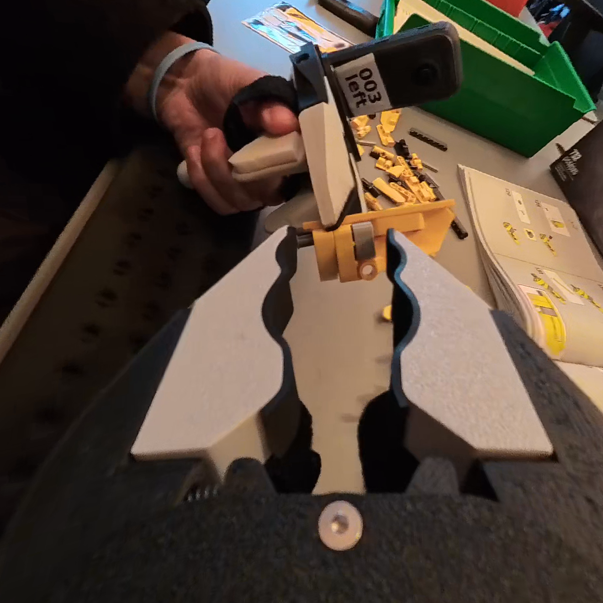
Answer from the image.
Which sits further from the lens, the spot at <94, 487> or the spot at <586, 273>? spot at <586, 273>
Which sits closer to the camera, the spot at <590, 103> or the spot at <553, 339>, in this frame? spot at <553, 339>
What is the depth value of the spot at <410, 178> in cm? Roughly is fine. 39
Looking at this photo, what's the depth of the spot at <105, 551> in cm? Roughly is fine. 5
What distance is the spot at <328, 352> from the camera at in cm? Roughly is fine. 27
